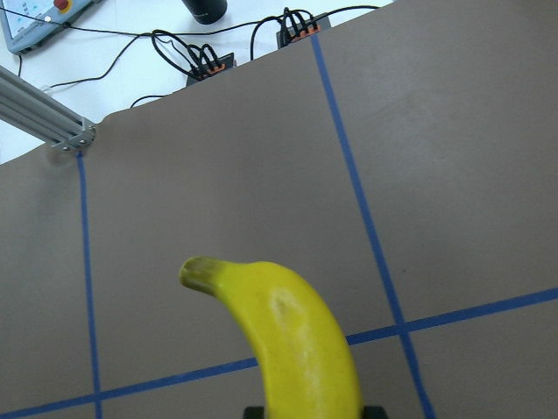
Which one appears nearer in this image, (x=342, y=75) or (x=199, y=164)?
(x=342, y=75)

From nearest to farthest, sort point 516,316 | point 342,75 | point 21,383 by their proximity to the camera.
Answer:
point 516,316 → point 342,75 → point 21,383

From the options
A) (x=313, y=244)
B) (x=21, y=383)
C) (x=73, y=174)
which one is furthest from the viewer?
(x=73, y=174)

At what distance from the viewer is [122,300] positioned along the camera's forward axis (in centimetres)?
54.1

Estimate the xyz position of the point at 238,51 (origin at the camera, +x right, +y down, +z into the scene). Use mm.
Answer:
(-73, -285, 728)

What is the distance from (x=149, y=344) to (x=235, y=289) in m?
0.381

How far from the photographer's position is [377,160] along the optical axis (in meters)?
0.478

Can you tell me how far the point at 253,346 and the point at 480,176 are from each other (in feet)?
1.195

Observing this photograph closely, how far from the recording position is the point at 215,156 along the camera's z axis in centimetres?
55.5

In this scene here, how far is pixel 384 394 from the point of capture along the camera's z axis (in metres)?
0.410

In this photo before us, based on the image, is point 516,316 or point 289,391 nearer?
point 289,391

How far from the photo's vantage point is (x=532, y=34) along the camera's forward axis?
1.506ft

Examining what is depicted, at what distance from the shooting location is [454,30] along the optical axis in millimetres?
491

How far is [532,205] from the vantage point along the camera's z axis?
1.353 ft

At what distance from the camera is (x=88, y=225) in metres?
0.594

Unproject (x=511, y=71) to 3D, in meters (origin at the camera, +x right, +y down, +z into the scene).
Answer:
(0.263, -0.156, 0.455)

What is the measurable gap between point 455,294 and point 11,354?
0.599 metres

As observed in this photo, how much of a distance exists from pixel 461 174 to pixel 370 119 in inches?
4.94

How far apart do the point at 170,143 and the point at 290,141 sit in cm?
18.4

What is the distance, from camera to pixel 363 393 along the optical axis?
1.366ft

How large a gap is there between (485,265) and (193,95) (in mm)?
446

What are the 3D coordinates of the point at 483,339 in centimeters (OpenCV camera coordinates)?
(20.0, 12.7, 39.5)

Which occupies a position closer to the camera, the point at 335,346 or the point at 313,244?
the point at 335,346
